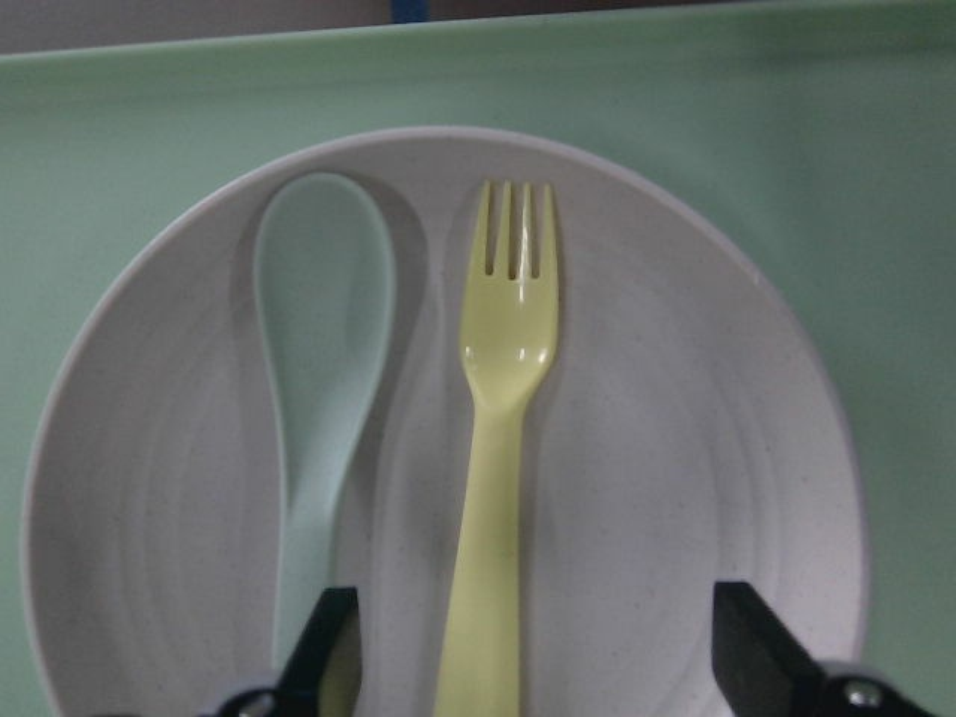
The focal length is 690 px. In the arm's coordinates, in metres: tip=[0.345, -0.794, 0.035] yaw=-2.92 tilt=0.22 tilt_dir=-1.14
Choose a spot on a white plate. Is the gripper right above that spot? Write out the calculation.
White plate: at (689, 454)
Spot straight below the gripper: (531, 589)
Offset right in the picture ≈ 0.043 m
Offset up in the picture ≈ 0.034 m
Picture right, in the arm's axes = (cos(yaw), sin(yaw)) = (cos(-2.92), sin(-2.92)) = (-0.976, -0.220)
Picture up, in the arm's axes = (-sin(yaw), cos(yaw)) = (0.220, -0.976)
Move = offset right · picture right + offset up · picture up = 0.043 · (-0.976, -0.220) + 0.034 · (0.220, -0.976) = (-0.034, -0.043) m
Goal = tip + move = (0.345, -0.794) + (-0.034, -0.043) = (0.311, -0.837) m
Length of the move = √((-0.034)² + (-0.043)²) = 0.055 m
Lined up (within 0.02 m)? 0.055 ≥ 0.02, so no
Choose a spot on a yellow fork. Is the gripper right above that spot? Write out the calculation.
Yellow fork: at (510, 312)
Spot straight below the gripper: (531, 589)
Offset right in the picture ≈ -0.003 m
Offset up in the picture ≈ 0.071 m
Picture right, in the arm's axes = (cos(yaw), sin(yaw)) = (cos(-2.92), sin(-2.92)) = (-0.976, -0.220)
Picture up, in the arm's axes = (-sin(yaw), cos(yaw)) = (0.220, -0.976)
Move = offset right · picture right + offset up · picture up = -0.003 · (-0.976, -0.220) + 0.071 · (0.220, -0.976) = (0.019, -0.069) m
Goal = tip + move = (0.345, -0.794) + (0.019, -0.069) = (0.364, -0.863) m
Length of the move = √(0.019² + (-0.069)²) = 0.072 m
Lined up (within 0.02 m)? 0.072 ≥ 0.02, so no
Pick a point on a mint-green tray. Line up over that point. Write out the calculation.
Mint-green tray: at (798, 123)
Spot straight below the gripper: (531, 589)
Offset right in the picture ≈ 0.076 m
Offset up in the picture ≈ 0.122 m
Picture right, in the arm's axes = (cos(yaw), sin(yaw)) = (cos(-2.92), sin(-2.92)) = (-0.976, -0.220)
Picture up, in the arm's axes = (-sin(yaw), cos(yaw)) = (0.220, -0.976)
Move = offset right · picture right + offset up · picture up = 0.076 · (-0.976, -0.220) + 0.122 · (0.220, -0.976) = (-0.047, -0.136) m
Goal = tip + move = (0.345, -0.794) + (-0.047, -0.136) = (0.298, -0.930) m
Length of the move = √((-0.047)² + (-0.136)²) = 0.144 m
Already lined up (within 0.02 m)? 0.144 ≥ 0.02, so no
